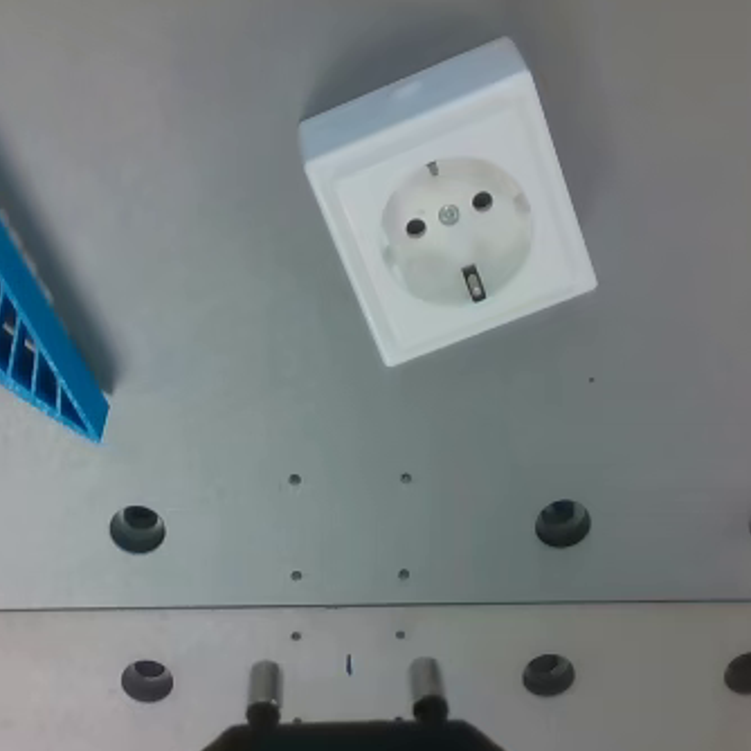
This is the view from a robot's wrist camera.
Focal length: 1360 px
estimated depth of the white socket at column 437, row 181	36 cm
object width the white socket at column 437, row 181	6 cm
